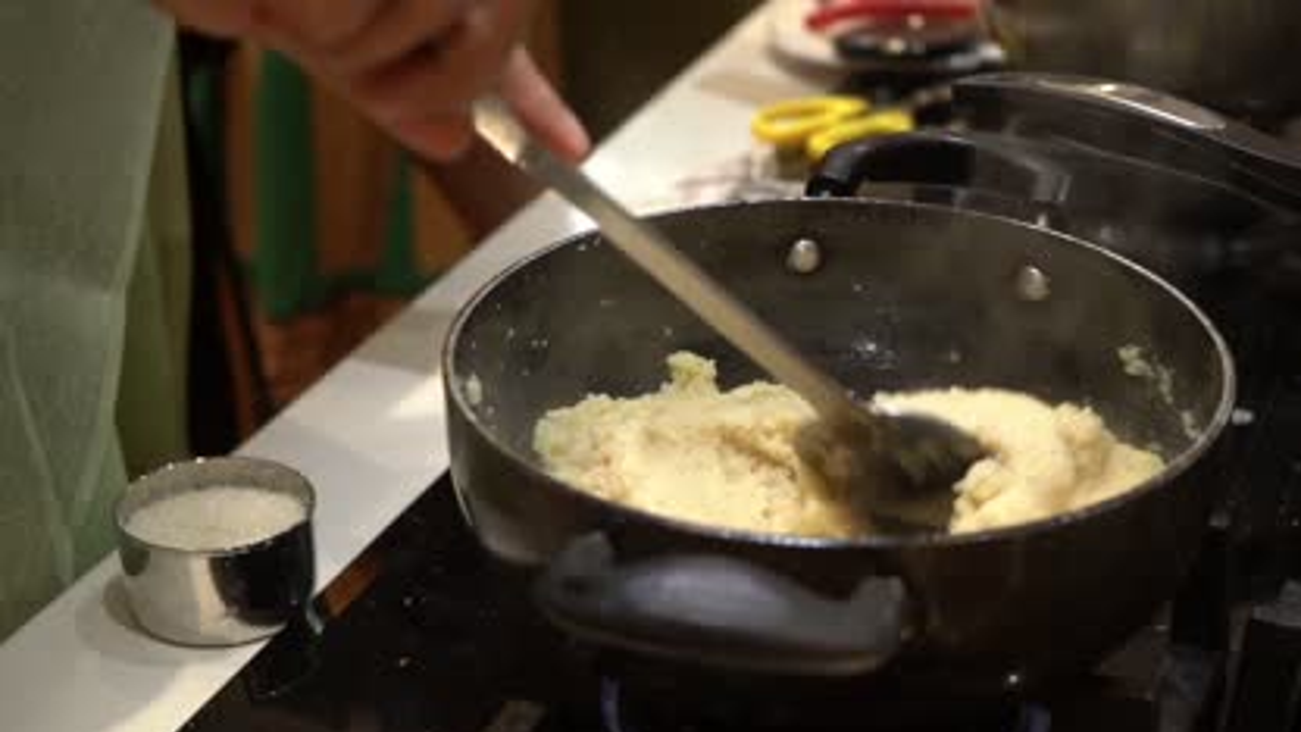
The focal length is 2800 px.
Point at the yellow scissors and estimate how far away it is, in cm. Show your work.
Pixel: (827, 123)
Edge pixels: (755, 126), (911, 117)
Size in the image = sqrt((911 - 755)^2 + (126 - 117)^2) = 156 px
Physical size: about 8.7 cm
Distance = focal length * physical size / size in the image = 2800 * 8.7 / 156 = 156.2 cm
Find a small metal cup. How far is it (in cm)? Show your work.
Pixel: (217, 570)
Edge pixels: (123, 580), (314, 539)
Size in the image = sqrt((314 - 123)^2 + (580 - 539)^2) = 195 px
Physical size: about 7.9 cm
Distance = focal length * physical size / size in the image = 2800 * 7.9 / 195 = 113.4 cm
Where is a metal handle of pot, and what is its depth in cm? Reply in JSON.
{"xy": [1158, 132], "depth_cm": 121.5}
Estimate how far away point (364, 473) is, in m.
1.273
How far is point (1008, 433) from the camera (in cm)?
102.6
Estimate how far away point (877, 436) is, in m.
0.994
